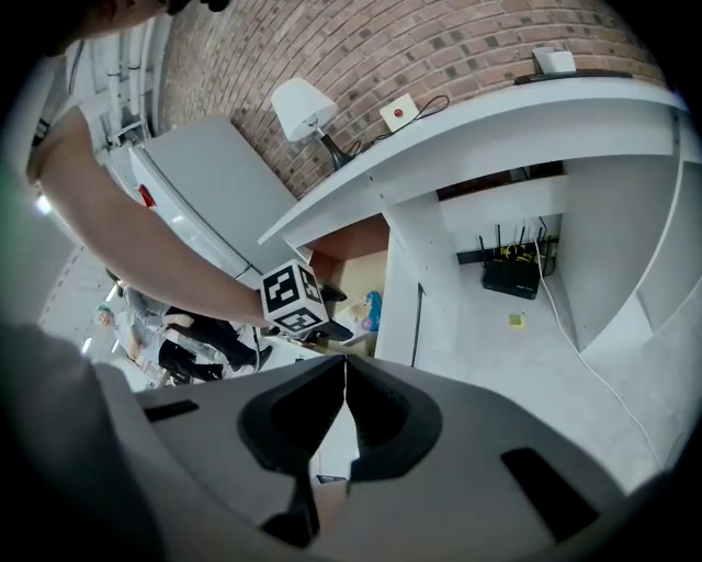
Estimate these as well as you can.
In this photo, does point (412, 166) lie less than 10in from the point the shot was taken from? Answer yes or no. yes
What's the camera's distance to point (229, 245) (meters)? Depth: 0.658m.
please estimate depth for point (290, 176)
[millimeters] It's roughly 896mm from the lens.
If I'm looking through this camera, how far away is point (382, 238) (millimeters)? Maybe 409mm.
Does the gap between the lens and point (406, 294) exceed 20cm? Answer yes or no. yes
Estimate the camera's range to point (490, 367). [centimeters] Somewhere near 50.3cm.
